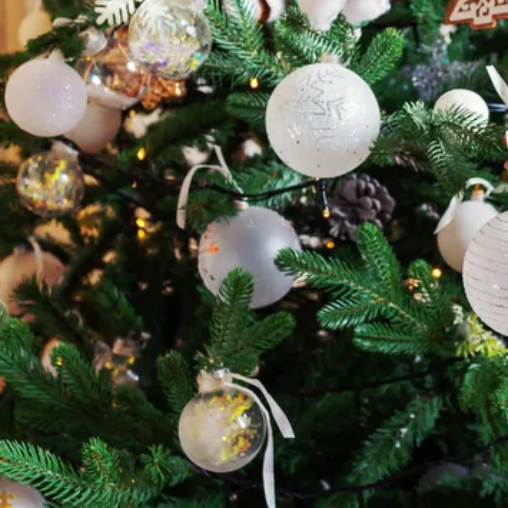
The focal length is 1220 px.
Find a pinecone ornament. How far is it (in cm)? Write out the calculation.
Location: (358, 205)
Endpoints: (329, 223), (385, 186)
Size in pixels = √((385 − 329)² + (223 − 186)²) = 67 px
Real size ≈ 4.9 cm
Distance from the camera = focal length × real size ÷ size in pixels = 1220 × 4.9 ÷ 67 = 89.2 cm
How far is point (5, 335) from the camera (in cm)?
73.9
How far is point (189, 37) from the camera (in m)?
0.768
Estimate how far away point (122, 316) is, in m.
0.926
